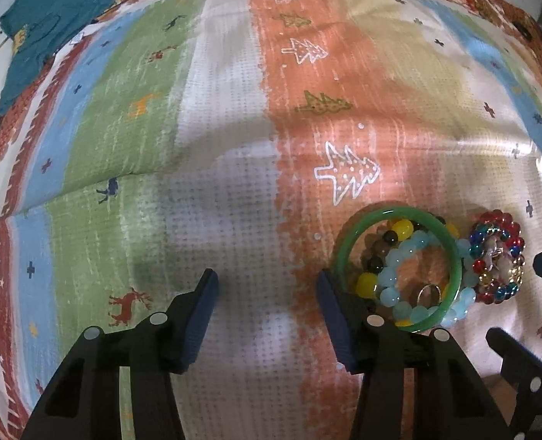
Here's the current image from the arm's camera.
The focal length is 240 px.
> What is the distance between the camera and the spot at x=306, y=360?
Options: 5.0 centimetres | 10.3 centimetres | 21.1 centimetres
10.3 centimetres
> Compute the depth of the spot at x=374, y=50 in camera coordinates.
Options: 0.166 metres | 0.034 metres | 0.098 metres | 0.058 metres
0.166 metres
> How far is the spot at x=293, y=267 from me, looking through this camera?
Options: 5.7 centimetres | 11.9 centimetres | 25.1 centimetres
11.9 centimetres
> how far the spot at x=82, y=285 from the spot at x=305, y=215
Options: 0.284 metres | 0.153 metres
0.153 metres
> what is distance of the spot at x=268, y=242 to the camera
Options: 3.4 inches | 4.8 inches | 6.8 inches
4.8 inches
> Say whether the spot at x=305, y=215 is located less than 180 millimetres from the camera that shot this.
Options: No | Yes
Yes
